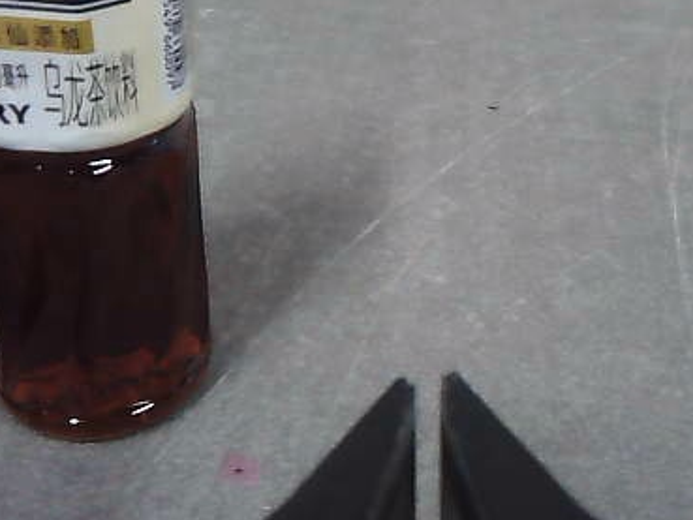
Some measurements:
### Does the point at x=498, y=505 lie beyond 5 inches of the camera? Write 1 for yes and 0 for no.
0

### Which of the point at x=301, y=519 or the point at x=173, y=329 is the shorter distance from the camera?
the point at x=301, y=519

### Where along the depth axis is the point at x=310, y=203, counting from the camera in inches?
14.3 inches

